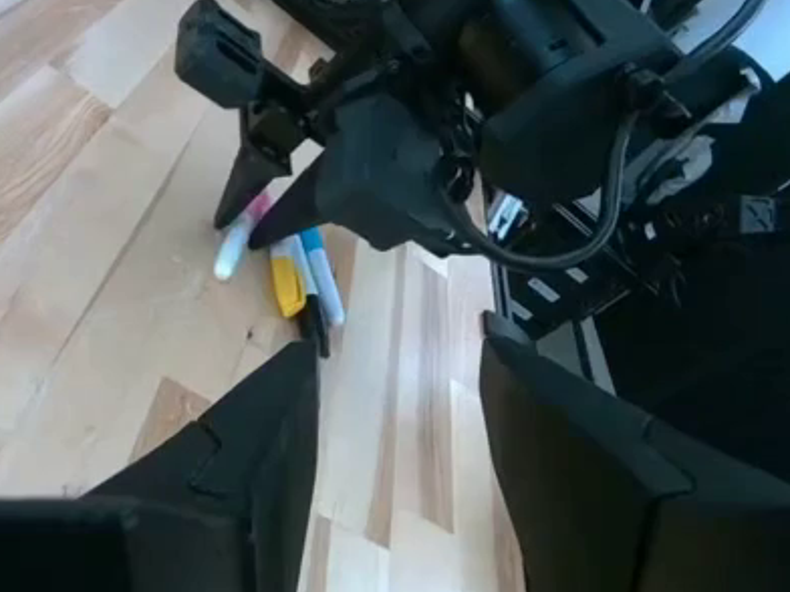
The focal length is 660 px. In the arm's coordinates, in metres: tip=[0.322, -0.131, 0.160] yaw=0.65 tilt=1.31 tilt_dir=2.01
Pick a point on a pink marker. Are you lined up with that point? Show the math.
Pink marker: at (242, 228)
Going straight down, the gripper lands: below the picture
Error right in the picture ≈ 0.028 m
Error up in the picture ≈ 0.232 m
Picture right, in the arm's axes = (cos(yaw), sin(yaw)) = (cos(0.65), sin(0.65)) = (0.796, 0.605)
Picture up, in the arm's axes = (-sin(yaw), cos(yaw)) = (-0.605, 0.796)
Move = error right × picture right + error up × picture up = 0.028 × (0.796, 0.605) + 0.232 × (-0.605, 0.796) = (-0.118, 0.202) m
Target = tip + move = (0.322, -0.131) + (-0.118, 0.202) = (0.204, 0.071) m
Distance to move = √((-0.118)² + 0.202²) = 0.234 m
Lined up (within 0.02 m)? 0.234 ≥ 0.02, so no
